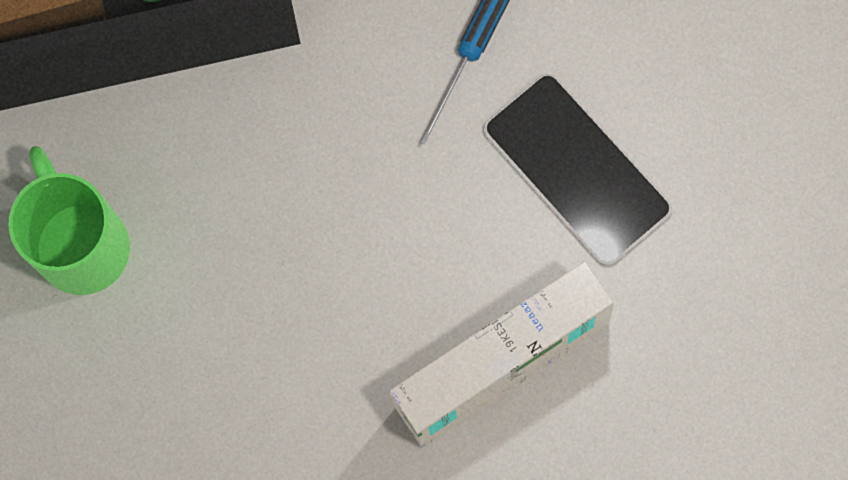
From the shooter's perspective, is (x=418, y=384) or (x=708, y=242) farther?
(x=708, y=242)

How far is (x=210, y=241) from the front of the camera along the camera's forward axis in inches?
69.13

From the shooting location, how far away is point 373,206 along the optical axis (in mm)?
1757

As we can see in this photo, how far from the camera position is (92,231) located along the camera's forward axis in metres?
1.757

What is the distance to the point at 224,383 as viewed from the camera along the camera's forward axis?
173.1 centimetres

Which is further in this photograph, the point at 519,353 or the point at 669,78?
the point at 669,78

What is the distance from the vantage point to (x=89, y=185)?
166.9cm

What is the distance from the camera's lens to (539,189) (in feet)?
5.727

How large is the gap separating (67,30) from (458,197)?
332 millimetres

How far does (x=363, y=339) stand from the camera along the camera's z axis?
173.4cm

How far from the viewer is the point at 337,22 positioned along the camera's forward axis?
5.873 ft

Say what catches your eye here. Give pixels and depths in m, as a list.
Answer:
- phone (577, 169): 1.748 m
- box (503, 354): 1.633 m

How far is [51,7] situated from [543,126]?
395mm

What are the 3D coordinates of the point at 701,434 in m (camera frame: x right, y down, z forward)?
(0.214, 0.150, 1.708)

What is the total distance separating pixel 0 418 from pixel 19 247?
15.4 centimetres

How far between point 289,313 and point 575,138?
26.5cm

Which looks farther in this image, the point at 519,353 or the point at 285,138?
the point at 285,138

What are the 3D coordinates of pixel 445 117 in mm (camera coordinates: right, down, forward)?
(17, -98, 1770)
